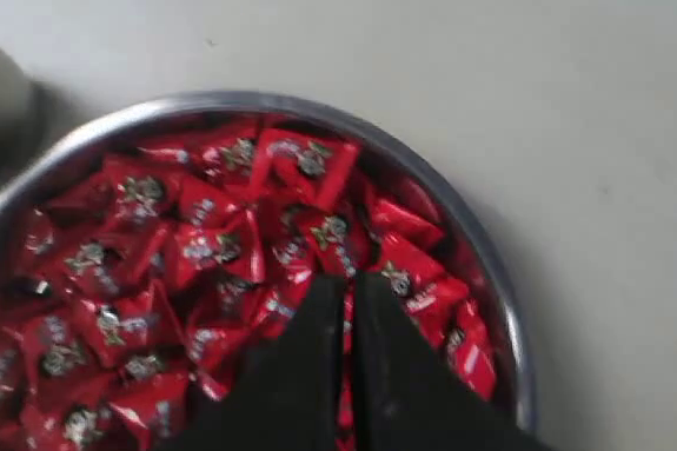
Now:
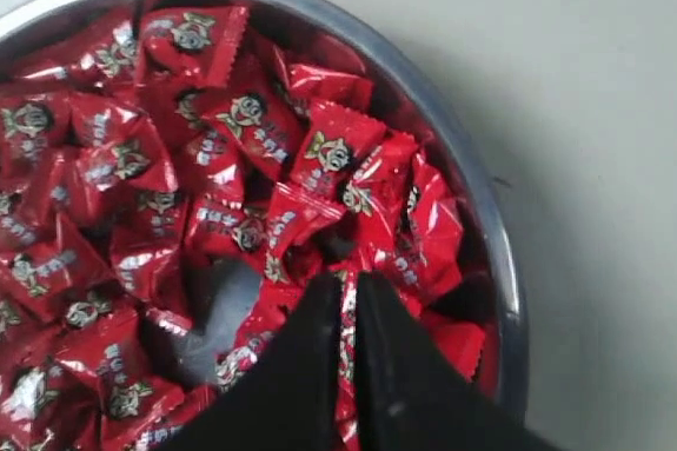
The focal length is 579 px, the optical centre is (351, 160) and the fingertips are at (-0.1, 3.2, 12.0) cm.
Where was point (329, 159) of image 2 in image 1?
[392, 287]
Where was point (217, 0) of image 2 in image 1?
[334, 136]
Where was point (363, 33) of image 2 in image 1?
[443, 189]
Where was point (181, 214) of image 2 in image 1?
[252, 301]
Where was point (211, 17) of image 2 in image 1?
[329, 150]
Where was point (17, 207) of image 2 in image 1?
[112, 262]
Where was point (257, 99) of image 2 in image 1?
[345, 222]
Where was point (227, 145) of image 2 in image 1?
[308, 252]
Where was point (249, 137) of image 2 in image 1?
[330, 251]
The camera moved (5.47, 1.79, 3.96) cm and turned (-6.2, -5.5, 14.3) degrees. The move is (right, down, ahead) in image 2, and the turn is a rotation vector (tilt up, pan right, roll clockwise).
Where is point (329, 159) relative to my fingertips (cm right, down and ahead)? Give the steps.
Same point in image 1: (392, 287)
Lens distortion: small
With the camera's turn undone = (392, 287) rotated by (6.2, 5.5, -14.3) degrees = (469, 204)
Disparity in x = 469 - 329 = 140 px
Pixels from centre = 469 - 351 = 118 px
Depth = (focal length * move right - pixels from centre * move ahead) / disparity = (579 * 5.47 - 118 * 3.96) / 140 = (3167.13 - 467.28) / 140 = 2699.85 / 140 = 19.3 cm
Right of the camera = (x - centre x) * depth / focal length = (329 - 351) * 19.3 / 579 = -0.7 cm
Down from the camera = (y - centre y) * depth / focal length = (159 - 160) * 19.3 / 579 = 0.0 cm
Offset = (right, down, depth) - fingertips = (-0.7, 0.0, 19.3) - (-0.1, 3.2, 12.0) = (-0.6, -3.2, 7.3) cm
Between the fingers? no
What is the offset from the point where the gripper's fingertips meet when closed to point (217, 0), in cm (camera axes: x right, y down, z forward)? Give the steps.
Same point in image 1: (334, 136)
Lens distortion: small
With the camera's turn undone = (334, 136) rotated by (6.2, 5.5, -14.3) degrees = (376, 71)
Disparity in x = 376 - 217 = 159 px
Pixels from centre = 376 - 351 = 25 px
Depth = (focal length * move right - pixels from centre * move ahead) / disparity = (579 * 5.47 - 25 * 3.96) / 159 = (3167.13 - 99) / 159 = 3068.13 / 159 = 19.3 cm
Right of the camera = (x - centre x) * depth / focal length = (217 - 351) * 19.3 / 579 = -4.5 cm
Down from the camera = (y - centre y) * depth / focal length = (0 - 160) * 19.3 / 579 = -5.3 cm
Offset = (right, down, depth) - fingertips = (-4.5, -5.3, 19.3) - (-0.1, 3.2, 12.0) = (-4.4, -8.5, 7.3) cm
Between the fingers? no
